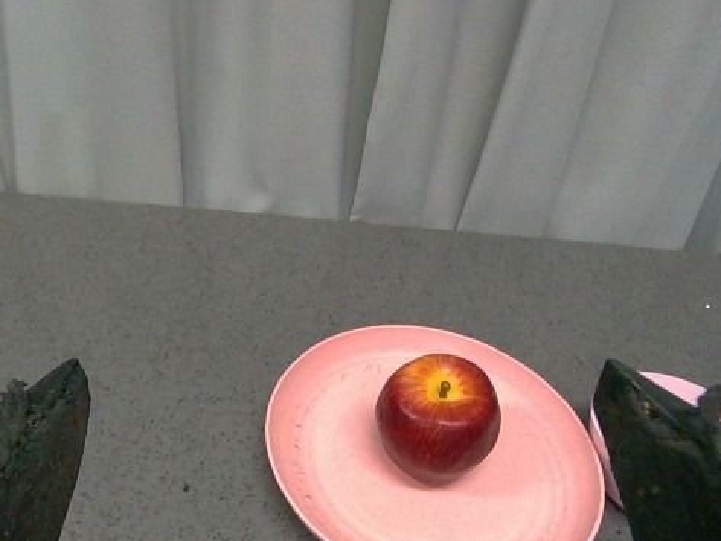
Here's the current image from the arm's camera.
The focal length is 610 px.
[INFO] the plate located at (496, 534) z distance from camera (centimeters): 39
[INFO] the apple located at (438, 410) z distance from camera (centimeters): 38
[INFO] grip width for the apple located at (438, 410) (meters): 0.08
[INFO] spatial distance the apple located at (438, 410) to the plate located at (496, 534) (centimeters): 9
